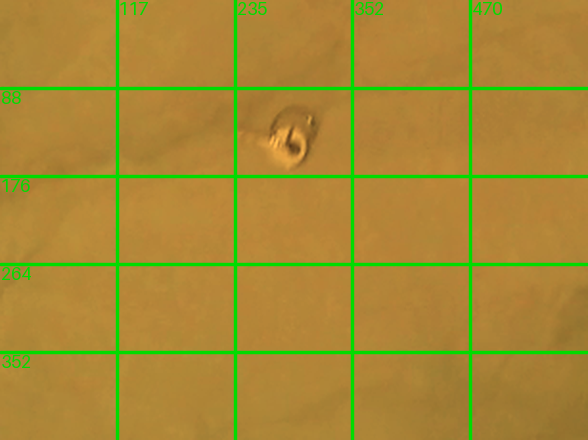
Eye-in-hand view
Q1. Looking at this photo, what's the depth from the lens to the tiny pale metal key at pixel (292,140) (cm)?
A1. ~26.7 cm.

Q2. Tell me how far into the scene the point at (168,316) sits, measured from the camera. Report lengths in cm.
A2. ~27.5 cm.

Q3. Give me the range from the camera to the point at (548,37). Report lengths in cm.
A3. ~23.8 cm.

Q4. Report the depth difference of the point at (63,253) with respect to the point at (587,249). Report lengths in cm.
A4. ~7.0 cm.

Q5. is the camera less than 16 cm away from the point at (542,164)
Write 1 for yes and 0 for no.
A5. 0

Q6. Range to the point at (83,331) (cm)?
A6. ~28.7 cm.

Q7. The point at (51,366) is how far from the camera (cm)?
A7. ~29.0 cm.

